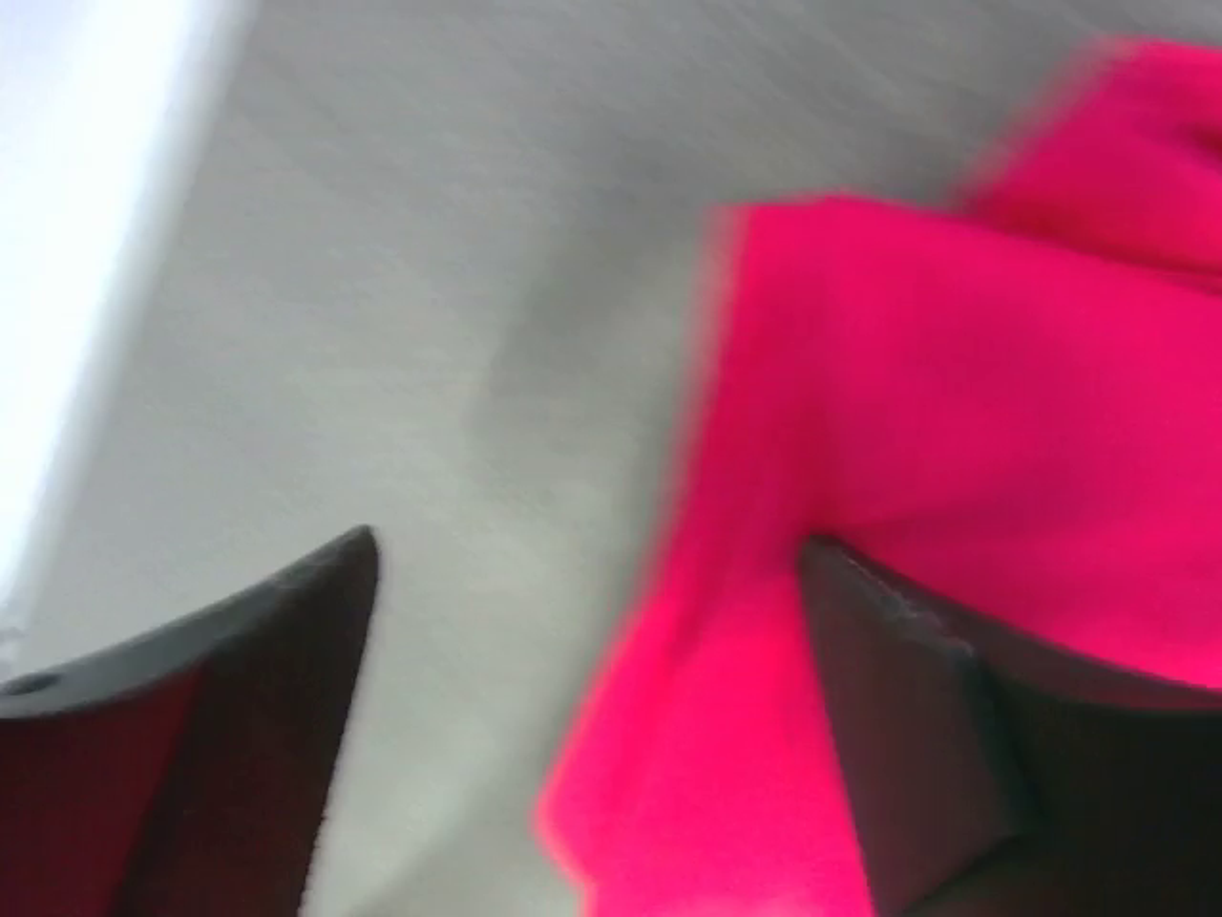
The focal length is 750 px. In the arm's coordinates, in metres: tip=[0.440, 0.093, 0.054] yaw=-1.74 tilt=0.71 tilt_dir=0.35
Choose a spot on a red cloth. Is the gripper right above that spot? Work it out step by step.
Red cloth: at (974, 392)
Where the gripper would land: (653, 502)
Error right in the image ~ 0.065 m
Error up in the image ~ 0.033 m
Image right, in the arm's axes = (cos(yaw), sin(yaw)) = (cos(-1.74), sin(-1.74)) = (-0.168, -0.986)
Image up, in the arm's axes = (-sin(yaw), cos(yaw)) = (0.986, -0.168)
Move = error right * image right + error up * image up = 0.065 * (-0.168, -0.986) + 0.033 * (0.986, -0.168) = (0.022, -0.070) m
New position = tip + move = (0.440, 0.093) + (0.022, -0.070) = (0.462, 0.023) m
Distance to move = sqrt(0.022**2 + (-0.070)**2) = 0.073 m
Lined up (within 0.02 m)? 0.073 >= 0.02, so no
